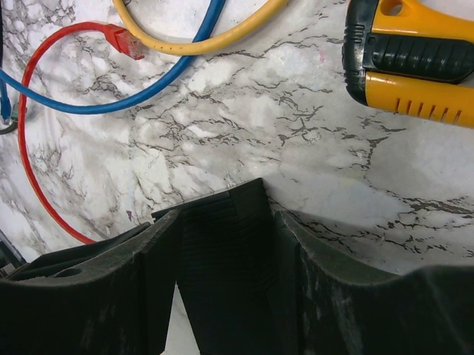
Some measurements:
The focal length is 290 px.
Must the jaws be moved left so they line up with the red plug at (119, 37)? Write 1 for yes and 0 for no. 1
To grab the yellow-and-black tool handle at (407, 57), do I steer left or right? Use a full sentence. In this image, the yellow-and-black tool handle at (407, 57) sits on the gripper's right.
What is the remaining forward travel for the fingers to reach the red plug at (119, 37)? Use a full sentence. The red plug at (119, 37) lies ahead of the gripper tips, along the gripper axis, by 10.5 centimeters.
